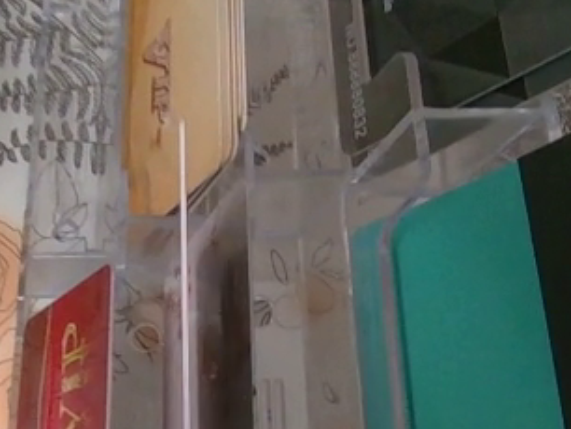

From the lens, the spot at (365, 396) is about 5.1 in away.
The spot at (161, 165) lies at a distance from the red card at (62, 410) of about 2.3 in.
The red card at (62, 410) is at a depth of 6.1 in.
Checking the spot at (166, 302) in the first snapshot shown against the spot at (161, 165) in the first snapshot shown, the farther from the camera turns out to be the spot at (166, 302) in the first snapshot shown.
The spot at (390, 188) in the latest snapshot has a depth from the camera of 5.4 in.
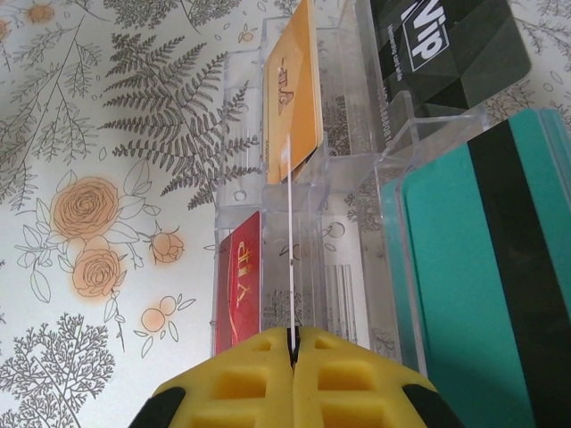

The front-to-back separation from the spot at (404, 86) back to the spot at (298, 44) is 1.3 in.
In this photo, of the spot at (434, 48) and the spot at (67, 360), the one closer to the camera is the spot at (434, 48).
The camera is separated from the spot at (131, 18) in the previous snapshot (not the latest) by 7.8 in.
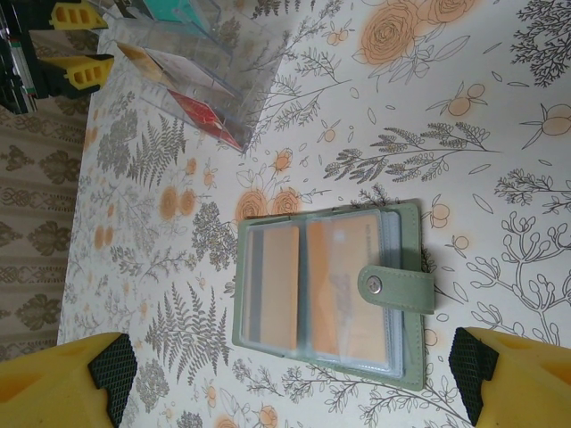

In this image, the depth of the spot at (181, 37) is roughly 10.7 in.
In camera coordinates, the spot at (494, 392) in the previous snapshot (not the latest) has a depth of 3.2 in.
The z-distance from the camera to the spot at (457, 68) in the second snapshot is 4.4 in.
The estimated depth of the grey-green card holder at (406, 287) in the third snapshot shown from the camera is 7.2 in.
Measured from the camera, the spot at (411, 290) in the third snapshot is 7.1 in away.
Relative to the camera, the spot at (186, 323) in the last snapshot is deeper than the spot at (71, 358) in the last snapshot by 10.9 in.
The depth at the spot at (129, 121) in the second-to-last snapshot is 8.9 in.
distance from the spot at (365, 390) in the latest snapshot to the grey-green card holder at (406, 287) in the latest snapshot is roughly 3.0 in
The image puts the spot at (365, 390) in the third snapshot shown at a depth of 8.3 in.
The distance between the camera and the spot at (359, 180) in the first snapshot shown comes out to 5.6 in.
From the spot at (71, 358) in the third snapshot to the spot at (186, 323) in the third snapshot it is 11.6 in.
